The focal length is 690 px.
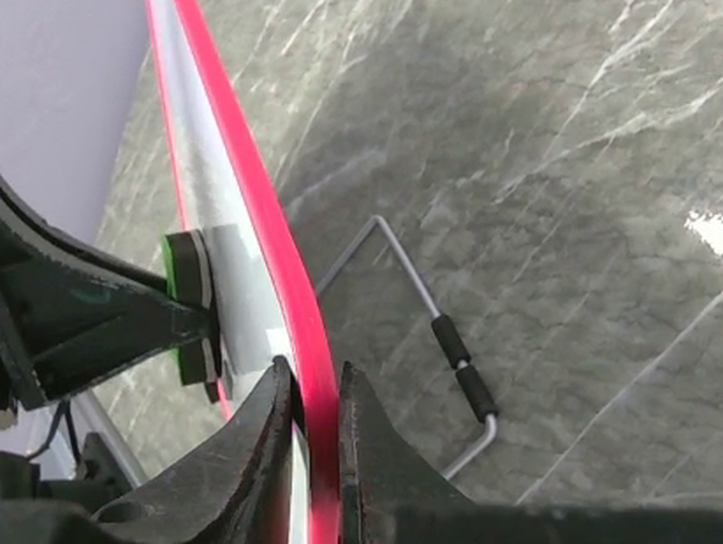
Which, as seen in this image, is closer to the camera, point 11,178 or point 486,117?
point 486,117

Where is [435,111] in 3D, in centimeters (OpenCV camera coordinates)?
(4.0, -8.7, 38.1)

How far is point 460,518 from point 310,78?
477 millimetres

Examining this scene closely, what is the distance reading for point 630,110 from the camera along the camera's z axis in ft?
0.950

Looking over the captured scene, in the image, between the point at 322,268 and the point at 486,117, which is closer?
the point at 486,117

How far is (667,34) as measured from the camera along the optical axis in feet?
0.928

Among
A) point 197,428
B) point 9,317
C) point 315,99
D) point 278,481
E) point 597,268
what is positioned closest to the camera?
point 278,481

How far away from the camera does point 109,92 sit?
30.81 inches

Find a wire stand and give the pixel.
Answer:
(445, 338)

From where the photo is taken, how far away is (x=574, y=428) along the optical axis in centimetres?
28.1

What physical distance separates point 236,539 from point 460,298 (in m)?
0.276

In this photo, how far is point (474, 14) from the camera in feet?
1.218

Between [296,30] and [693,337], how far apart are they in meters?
0.371

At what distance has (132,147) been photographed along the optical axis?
2.459 ft

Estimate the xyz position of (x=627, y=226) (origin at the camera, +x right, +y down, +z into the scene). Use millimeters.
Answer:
(107, -18, 281)

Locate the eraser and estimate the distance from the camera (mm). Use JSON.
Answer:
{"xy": [185, 263], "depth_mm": 306}

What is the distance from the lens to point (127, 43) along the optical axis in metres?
0.780

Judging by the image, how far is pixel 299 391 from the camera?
0.132m

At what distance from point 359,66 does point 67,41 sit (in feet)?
1.487
